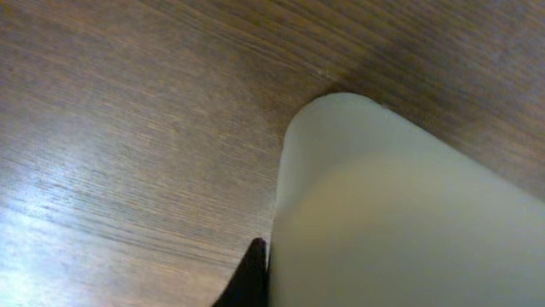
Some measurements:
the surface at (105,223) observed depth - 20.2 cm
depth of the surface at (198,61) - 16.0 cm
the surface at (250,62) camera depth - 16.2 cm
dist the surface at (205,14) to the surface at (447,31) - 13.9 cm
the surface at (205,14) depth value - 15.0 cm
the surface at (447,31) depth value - 16.0 cm
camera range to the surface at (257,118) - 17.5 cm
